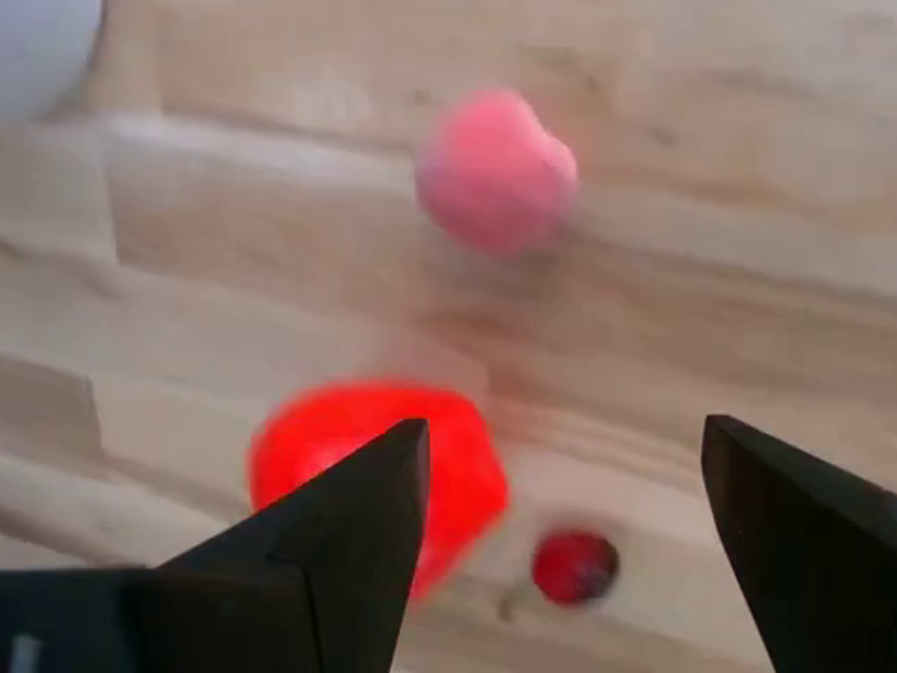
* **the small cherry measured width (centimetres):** 2.3
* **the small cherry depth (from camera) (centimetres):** 16.1
